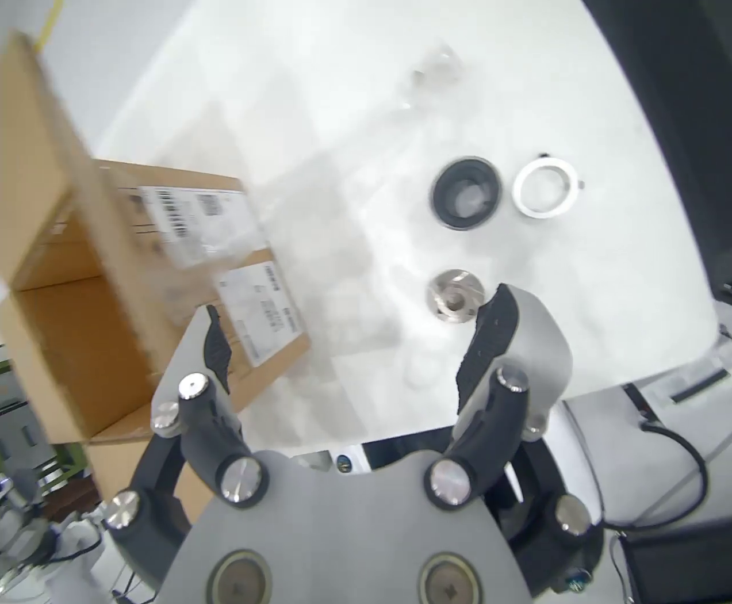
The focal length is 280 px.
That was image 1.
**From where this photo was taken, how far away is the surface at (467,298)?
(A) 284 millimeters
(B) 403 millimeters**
A

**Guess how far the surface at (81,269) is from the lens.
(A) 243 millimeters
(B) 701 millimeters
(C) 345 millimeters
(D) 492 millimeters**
C

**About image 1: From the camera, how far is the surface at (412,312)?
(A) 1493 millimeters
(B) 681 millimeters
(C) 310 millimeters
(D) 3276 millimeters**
C

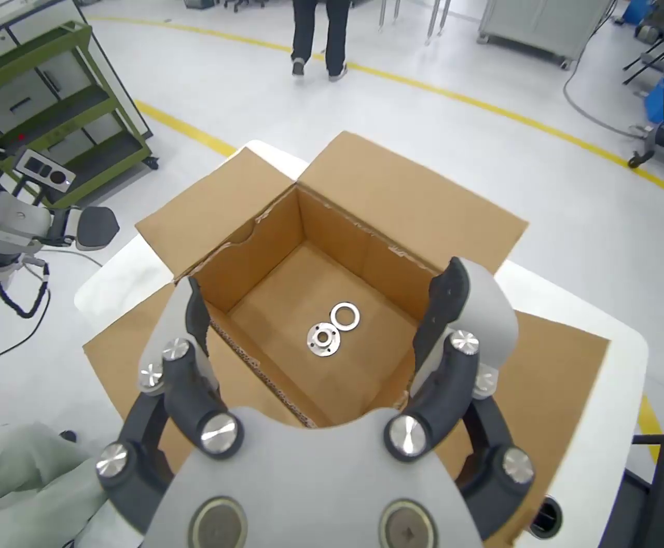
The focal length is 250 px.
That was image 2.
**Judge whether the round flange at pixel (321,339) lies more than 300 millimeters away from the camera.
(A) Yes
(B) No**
A

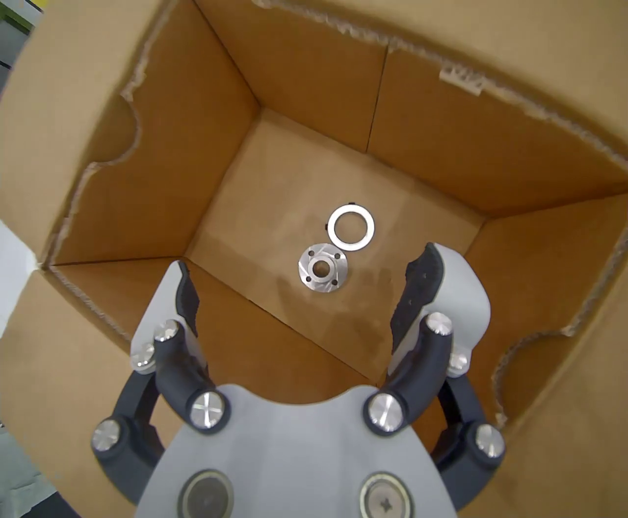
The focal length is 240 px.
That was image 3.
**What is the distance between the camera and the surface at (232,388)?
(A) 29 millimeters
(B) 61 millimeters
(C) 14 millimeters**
B

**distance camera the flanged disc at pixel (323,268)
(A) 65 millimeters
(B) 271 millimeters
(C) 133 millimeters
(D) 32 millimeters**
B

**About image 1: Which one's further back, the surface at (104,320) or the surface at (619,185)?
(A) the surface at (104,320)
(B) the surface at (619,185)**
A

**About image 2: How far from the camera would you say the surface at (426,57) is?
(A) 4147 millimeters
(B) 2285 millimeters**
B

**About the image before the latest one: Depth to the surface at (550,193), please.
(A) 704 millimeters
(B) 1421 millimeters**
B

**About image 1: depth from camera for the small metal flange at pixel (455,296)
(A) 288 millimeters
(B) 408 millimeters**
A

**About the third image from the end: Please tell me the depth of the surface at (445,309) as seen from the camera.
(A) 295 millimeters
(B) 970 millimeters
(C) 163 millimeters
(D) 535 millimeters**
A

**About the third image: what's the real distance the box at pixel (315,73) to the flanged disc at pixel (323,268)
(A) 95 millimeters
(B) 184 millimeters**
B

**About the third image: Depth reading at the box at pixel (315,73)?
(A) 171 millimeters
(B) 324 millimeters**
A

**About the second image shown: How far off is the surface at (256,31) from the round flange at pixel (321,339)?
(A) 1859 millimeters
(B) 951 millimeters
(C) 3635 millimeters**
C

